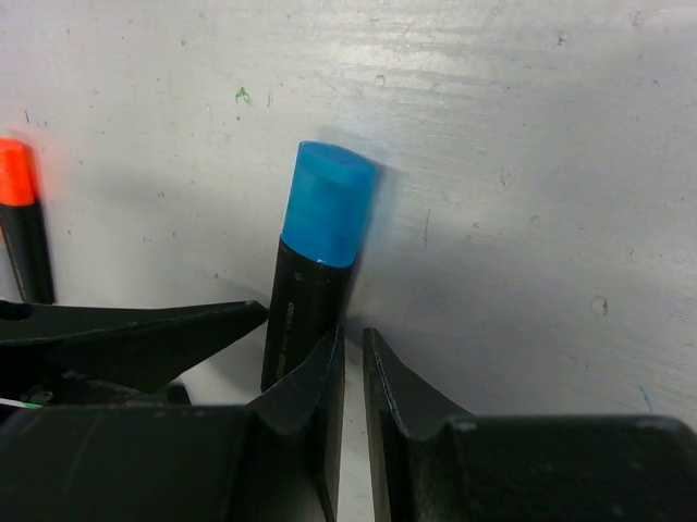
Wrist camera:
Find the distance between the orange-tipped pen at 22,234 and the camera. 24.6cm
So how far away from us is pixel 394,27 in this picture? 11.6cm
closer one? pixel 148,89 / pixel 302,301 Pixel 302,301
